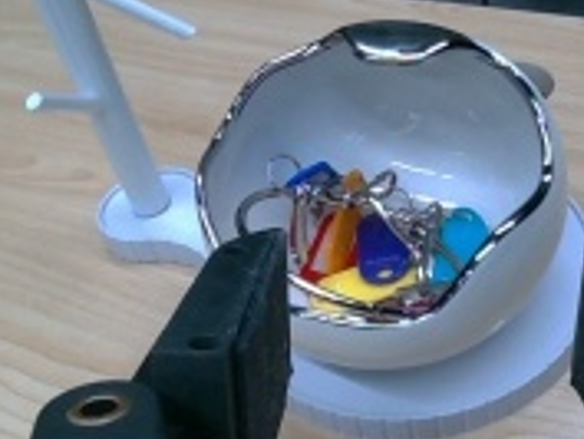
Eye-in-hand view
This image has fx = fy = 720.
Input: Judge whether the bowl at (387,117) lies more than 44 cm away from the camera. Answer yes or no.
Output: no
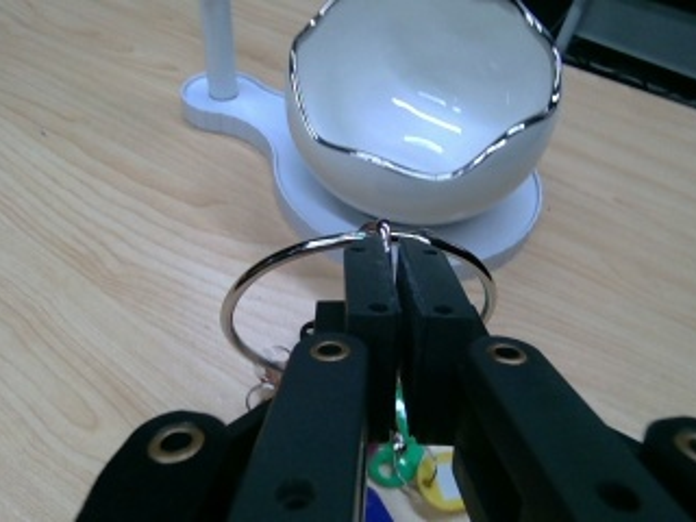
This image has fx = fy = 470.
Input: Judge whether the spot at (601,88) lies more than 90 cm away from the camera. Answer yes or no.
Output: no
